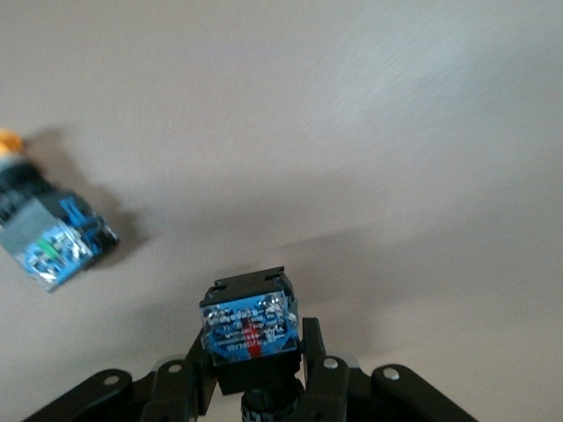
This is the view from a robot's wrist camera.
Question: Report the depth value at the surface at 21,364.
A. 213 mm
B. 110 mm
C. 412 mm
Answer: A

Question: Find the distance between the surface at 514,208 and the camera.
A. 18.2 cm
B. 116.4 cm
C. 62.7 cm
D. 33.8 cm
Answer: A

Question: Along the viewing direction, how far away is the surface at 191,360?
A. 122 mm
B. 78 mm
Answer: A

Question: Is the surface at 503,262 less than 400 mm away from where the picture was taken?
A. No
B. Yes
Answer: B

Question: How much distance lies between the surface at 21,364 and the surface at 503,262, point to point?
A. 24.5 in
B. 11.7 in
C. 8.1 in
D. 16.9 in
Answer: B

